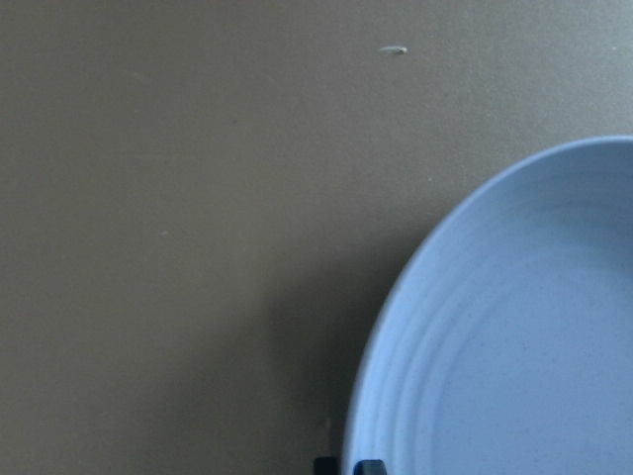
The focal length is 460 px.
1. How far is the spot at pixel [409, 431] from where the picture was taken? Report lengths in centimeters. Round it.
The camera is 16 cm from the spot at pixel [409, 431].
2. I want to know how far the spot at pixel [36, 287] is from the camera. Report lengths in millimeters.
Roughly 145 mm from the viewpoint.
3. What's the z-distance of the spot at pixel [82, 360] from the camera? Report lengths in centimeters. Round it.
Roughly 15 cm from the viewpoint.
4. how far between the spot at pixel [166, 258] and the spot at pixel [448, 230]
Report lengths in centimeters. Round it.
I get 10 cm.
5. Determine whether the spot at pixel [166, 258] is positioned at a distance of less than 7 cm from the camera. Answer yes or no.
no
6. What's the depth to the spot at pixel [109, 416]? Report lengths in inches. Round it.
Maybe 6 in.
